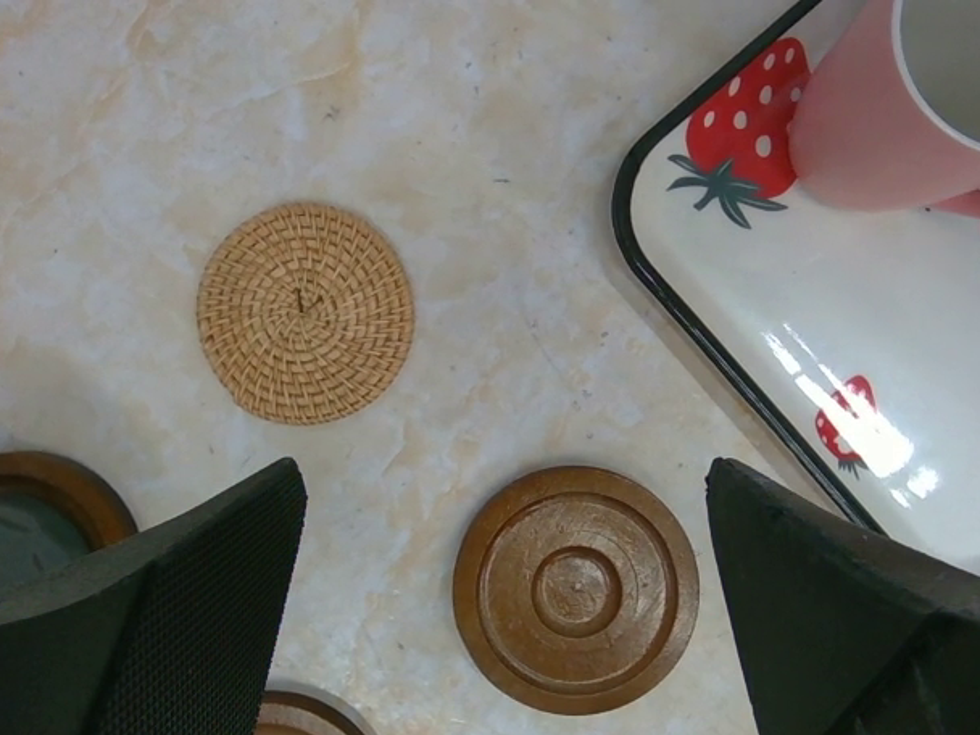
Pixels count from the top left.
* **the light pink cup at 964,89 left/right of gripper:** Right
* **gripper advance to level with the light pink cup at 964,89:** 19 centimeters
